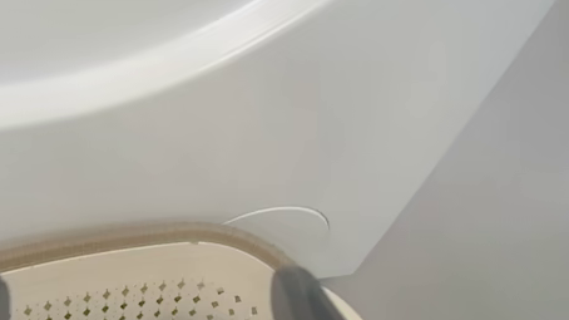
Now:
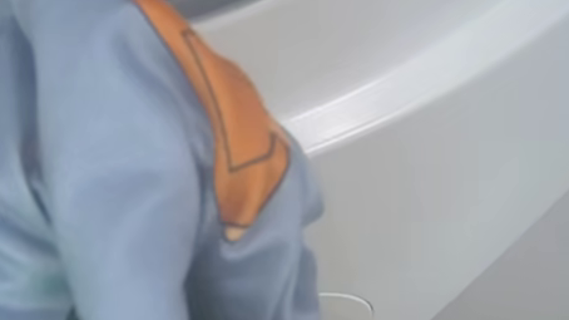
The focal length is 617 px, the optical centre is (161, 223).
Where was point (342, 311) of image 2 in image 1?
[297, 224]
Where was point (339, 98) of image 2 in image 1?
out of view
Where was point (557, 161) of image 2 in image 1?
[482, 48]
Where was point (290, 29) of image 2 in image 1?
out of view
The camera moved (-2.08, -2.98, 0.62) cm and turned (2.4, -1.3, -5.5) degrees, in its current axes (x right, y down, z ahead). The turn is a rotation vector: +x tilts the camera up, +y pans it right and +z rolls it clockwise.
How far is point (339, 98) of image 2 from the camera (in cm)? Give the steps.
Same point in image 1: out of view, so can't triangulate
Estimated depth ≈ 27.7 cm
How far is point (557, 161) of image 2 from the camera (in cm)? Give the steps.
Same point in image 1: (482, 48)
Lens distortion: small
Without the rotation = (482, 48) rotated by (-2.4, 1.3, 5.5) degrees = (511, 106)
Disparity in y = 106 - 161 = -55 px
Pixels from centre = 106 - 223 = -117 px
Depth = (focal length × move down - pixels from centre × move ahead) / disparity = (617 × (-2.98) - (-117) × 0.62) / (-55) = (-1838.66 - (-72.54)) / (-55) = -1766.12 / (-55) = 32.1 cm
